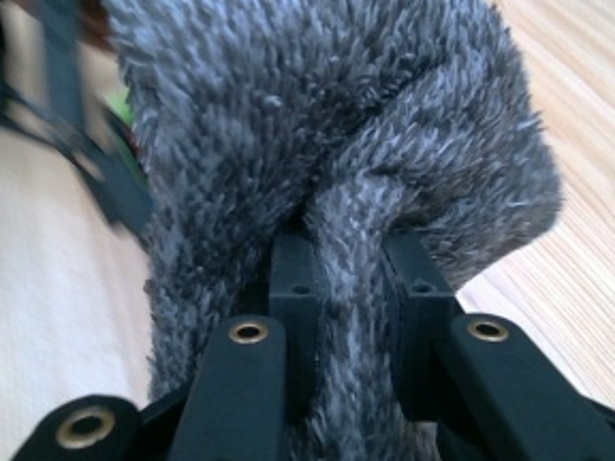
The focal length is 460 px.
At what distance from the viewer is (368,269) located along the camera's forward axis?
0.276 ft

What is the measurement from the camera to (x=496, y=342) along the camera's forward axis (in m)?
0.07

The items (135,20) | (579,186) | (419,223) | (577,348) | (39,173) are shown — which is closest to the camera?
(135,20)

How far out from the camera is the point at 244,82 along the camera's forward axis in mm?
75

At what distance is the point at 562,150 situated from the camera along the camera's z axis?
0.911 feet

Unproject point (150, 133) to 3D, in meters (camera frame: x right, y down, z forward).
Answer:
(-0.026, -0.016, 0.076)

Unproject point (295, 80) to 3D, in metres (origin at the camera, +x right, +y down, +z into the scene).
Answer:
(-0.002, -0.025, 0.077)

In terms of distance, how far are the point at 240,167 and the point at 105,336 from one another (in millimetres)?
148

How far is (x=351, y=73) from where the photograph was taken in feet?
0.27

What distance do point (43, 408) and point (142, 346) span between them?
0.136ft

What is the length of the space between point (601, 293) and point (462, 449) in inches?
7.79

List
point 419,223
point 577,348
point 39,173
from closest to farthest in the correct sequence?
1. point 419,223
2. point 577,348
3. point 39,173

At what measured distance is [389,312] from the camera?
8.2 cm

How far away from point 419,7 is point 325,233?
0.145 ft

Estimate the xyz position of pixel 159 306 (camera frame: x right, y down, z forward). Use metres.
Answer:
(-0.028, 0.014, 0.087)

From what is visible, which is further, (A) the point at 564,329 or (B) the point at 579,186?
(B) the point at 579,186

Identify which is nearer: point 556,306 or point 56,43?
point 56,43

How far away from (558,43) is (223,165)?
13.87 inches

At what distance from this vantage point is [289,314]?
0.245ft

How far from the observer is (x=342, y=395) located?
0.255 ft

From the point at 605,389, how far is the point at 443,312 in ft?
0.56

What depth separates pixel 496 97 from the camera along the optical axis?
90mm
